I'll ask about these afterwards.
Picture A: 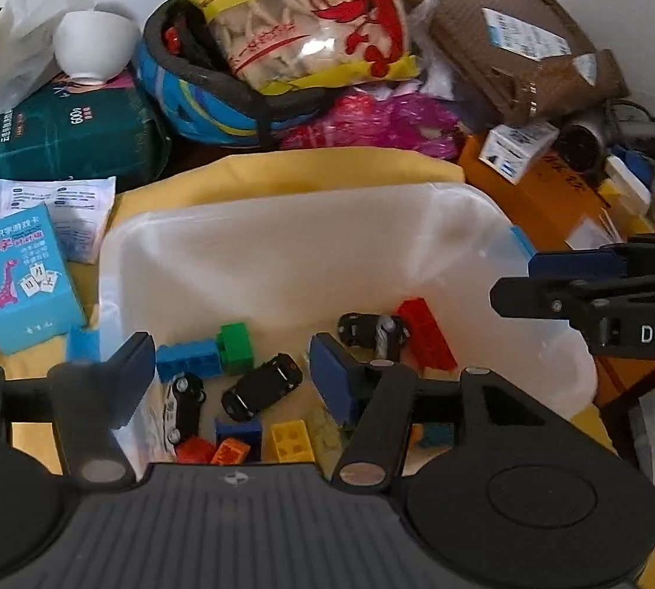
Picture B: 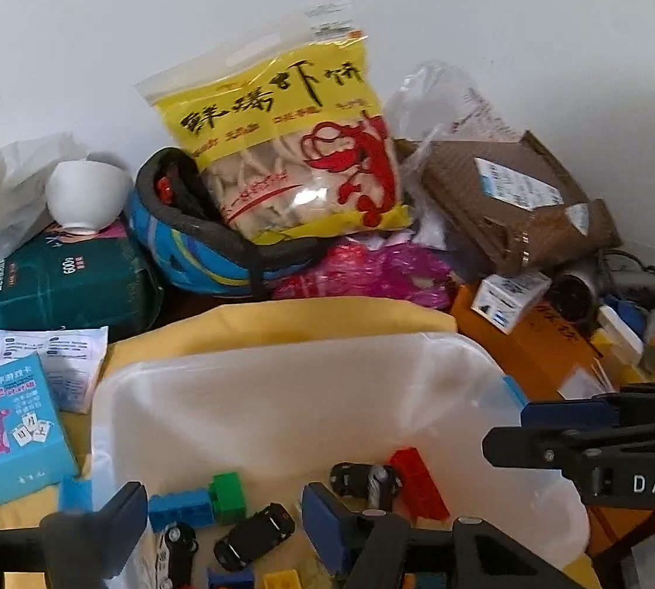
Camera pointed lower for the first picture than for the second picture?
yes
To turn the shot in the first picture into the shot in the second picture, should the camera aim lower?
no
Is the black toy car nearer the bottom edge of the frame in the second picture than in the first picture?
yes
